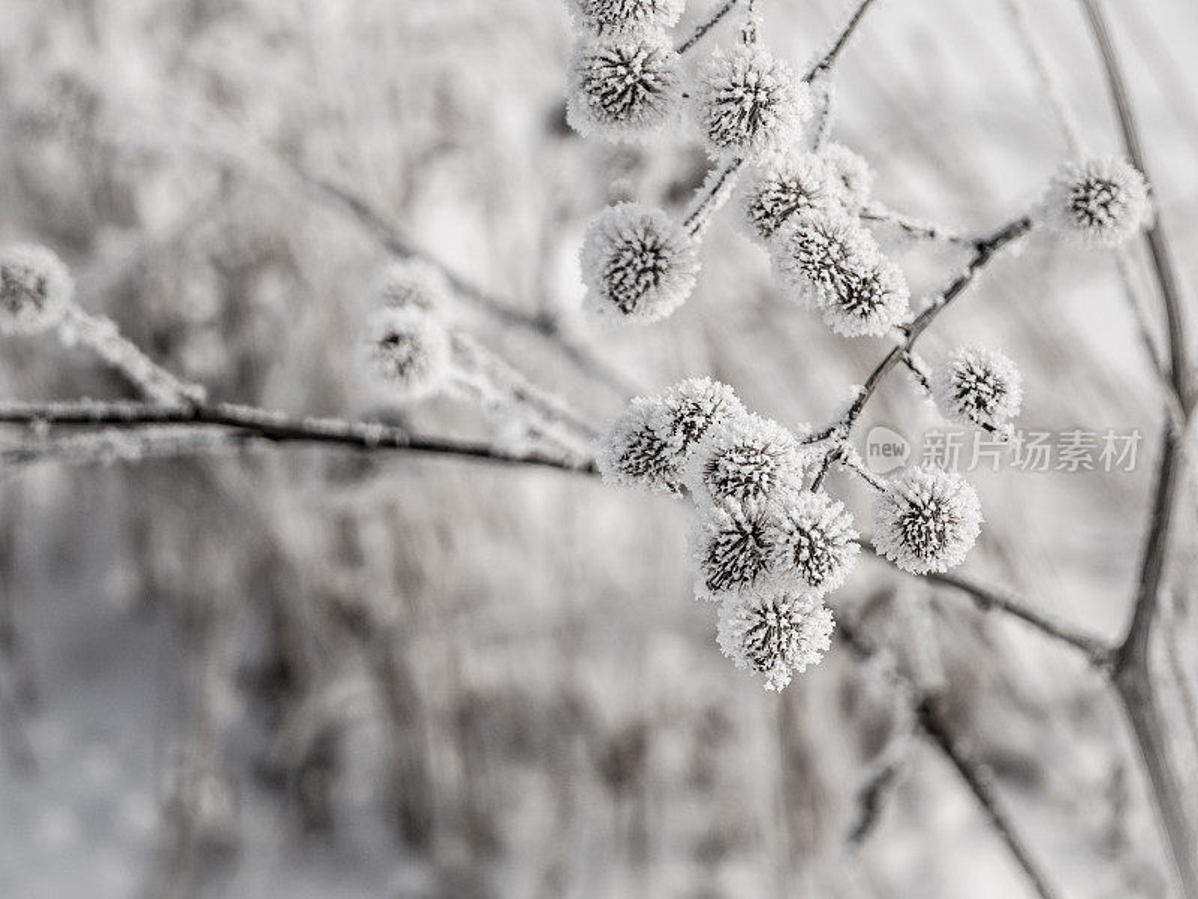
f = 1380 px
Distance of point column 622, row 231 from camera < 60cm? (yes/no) Yes.
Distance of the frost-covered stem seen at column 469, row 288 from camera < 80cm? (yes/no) Yes.
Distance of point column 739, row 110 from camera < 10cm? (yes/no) No.
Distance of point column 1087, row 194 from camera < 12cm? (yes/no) No.
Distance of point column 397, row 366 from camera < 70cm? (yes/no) Yes.
